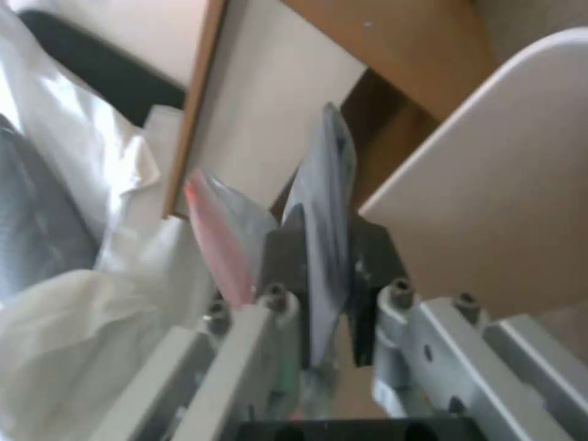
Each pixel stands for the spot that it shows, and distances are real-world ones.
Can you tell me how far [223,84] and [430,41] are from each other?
27.9cm

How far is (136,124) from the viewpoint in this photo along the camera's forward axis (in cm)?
75.1

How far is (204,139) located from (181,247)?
0.840ft

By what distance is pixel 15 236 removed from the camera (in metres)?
0.578

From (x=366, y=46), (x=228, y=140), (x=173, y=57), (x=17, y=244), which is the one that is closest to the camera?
(x=366, y=46)

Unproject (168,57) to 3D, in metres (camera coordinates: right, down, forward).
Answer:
(-0.307, -0.297, 0.720)

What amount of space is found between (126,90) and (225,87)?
518mm

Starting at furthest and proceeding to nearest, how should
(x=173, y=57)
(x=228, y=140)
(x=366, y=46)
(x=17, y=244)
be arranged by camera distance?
(x=173, y=57) > (x=17, y=244) > (x=228, y=140) > (x=366, y=46)

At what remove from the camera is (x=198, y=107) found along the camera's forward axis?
1.194 feet

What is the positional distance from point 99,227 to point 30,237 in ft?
0.423

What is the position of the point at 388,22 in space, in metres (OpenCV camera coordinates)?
(0.112, -0.177, 0.353)

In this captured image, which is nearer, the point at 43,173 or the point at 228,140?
the point at 228,140

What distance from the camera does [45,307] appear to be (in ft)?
1.334

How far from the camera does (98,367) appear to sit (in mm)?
438

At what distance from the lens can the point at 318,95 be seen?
354mm

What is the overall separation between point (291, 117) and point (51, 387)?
0.417 m

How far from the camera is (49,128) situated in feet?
2.122

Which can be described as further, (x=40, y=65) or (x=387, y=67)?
(x=40, y=65)

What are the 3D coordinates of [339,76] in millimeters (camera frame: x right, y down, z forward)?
(50, -121, 334)

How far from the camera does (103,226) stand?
69.2 centimetres

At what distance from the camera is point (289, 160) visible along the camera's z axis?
0.433 m

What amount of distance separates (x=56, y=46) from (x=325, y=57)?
69.9 cm

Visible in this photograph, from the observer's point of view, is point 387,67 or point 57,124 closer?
point 387,67
